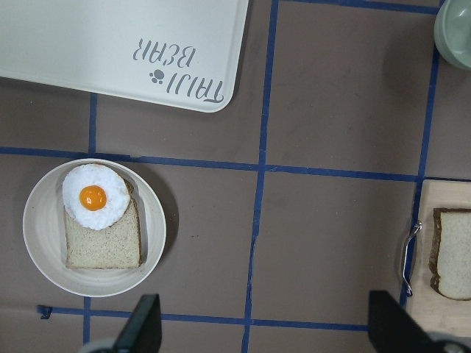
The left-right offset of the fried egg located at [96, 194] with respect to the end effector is 8.1 inches left.
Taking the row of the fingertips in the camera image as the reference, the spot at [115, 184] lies above it.
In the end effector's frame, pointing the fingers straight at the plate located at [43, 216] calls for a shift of 11.5 inches left and 1.2 inches down.
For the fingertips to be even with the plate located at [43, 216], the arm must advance 13.0 inches.
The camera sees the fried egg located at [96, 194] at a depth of 18.4 inches.
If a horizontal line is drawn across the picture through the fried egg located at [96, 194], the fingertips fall below it.
